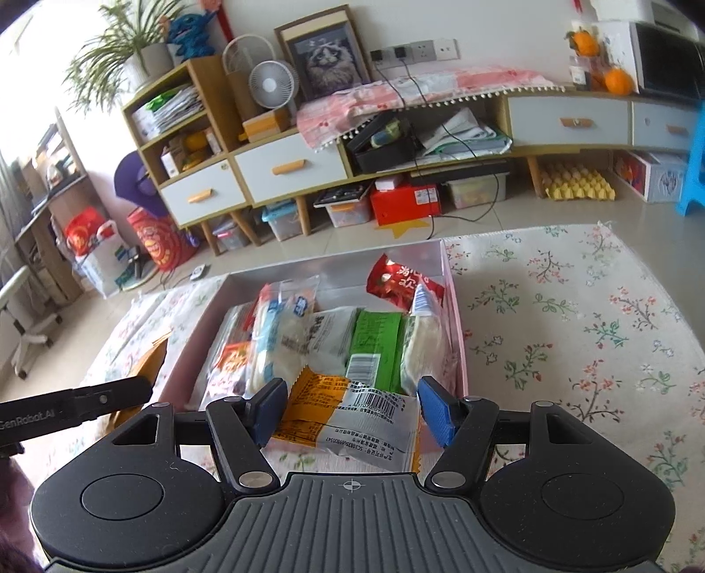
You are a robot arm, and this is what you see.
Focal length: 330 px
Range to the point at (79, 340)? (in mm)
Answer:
1300 millimeters
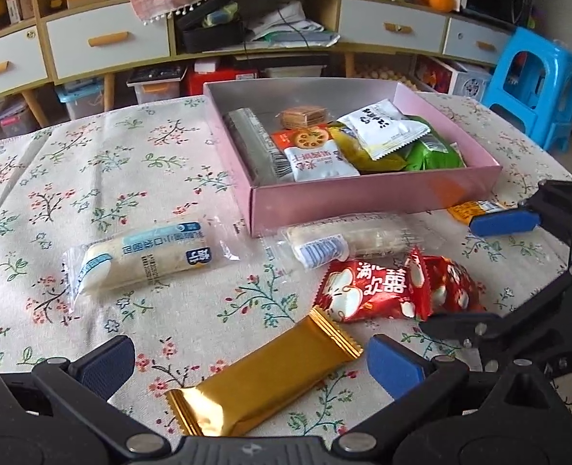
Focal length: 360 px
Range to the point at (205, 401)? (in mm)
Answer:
164 millimeters
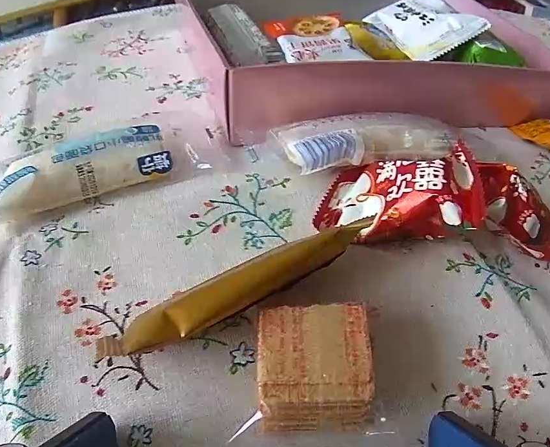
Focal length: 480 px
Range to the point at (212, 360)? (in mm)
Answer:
158 millimeters
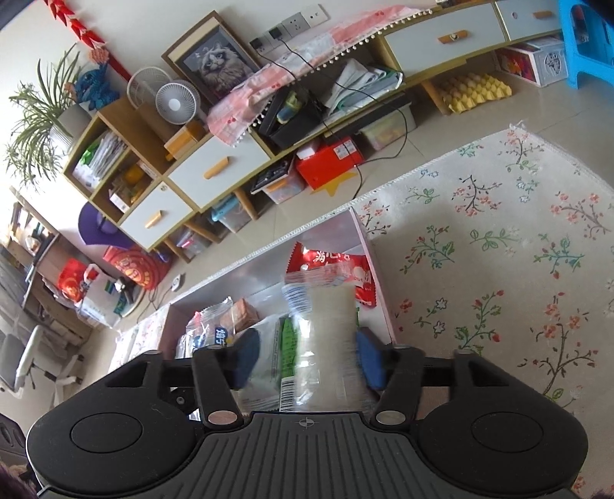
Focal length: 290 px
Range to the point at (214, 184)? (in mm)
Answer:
1008 millimeters
